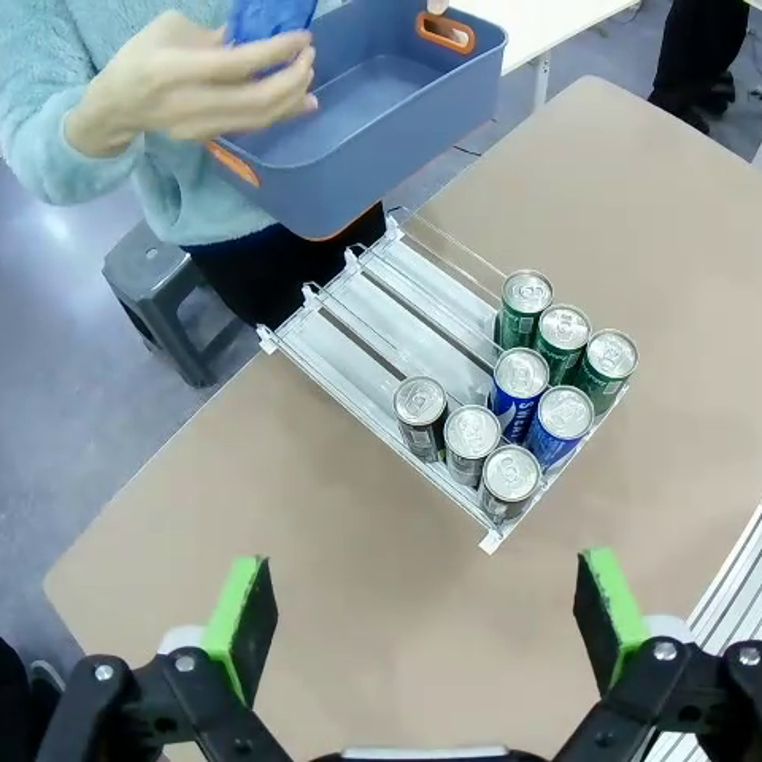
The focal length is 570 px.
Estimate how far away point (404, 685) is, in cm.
54.1
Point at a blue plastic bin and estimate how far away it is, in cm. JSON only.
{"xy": [383, 91], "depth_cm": 57.8}
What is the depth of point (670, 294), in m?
0.711
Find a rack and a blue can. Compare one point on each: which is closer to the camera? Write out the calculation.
Rack: pixel (408, 310), depth ≈ 71.1 cm
Blue can: pixel (567, 416), depth ≈ 50.3 cm
Depths: 50.3 < 71.1
Answer: blue can
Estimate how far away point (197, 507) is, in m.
0.625
